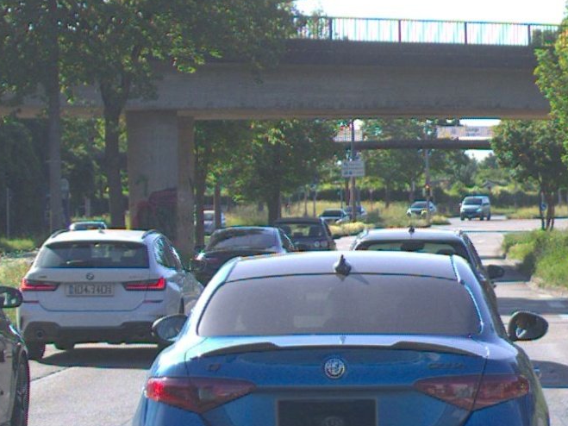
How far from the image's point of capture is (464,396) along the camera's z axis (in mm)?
11874

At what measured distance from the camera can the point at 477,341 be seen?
12356 millimetres

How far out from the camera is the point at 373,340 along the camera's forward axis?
480 inches

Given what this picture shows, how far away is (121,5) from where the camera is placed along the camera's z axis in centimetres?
6015

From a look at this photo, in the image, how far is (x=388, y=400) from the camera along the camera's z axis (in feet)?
38.9

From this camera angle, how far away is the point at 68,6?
60.1m

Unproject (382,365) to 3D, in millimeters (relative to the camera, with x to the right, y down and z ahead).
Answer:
(393, 608, 11872)

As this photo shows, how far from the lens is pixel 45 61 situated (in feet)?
198

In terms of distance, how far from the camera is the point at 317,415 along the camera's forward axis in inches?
468

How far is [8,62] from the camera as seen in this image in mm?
60631
